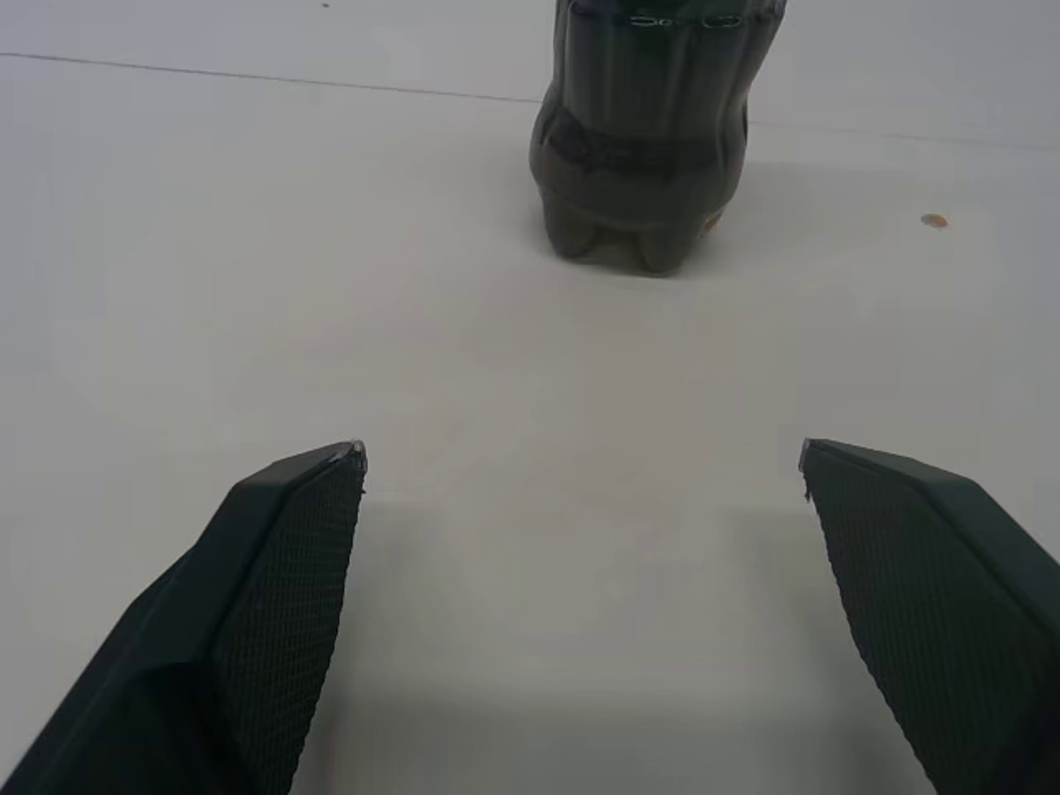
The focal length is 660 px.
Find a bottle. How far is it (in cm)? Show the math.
Pixel: (638, 144)
Endpoints: (543, 105), (745, 141)
Span in the image = √((745 - 543)² + (141 - 105)²) = 205 px
Physical span ≈ 4.8 cm
Depth = focal length × physical span / span in the image = 660 × 4.8 / 205 = 15.5 cm
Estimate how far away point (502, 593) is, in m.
0.115
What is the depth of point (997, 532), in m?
0.067
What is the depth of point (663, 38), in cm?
12.3
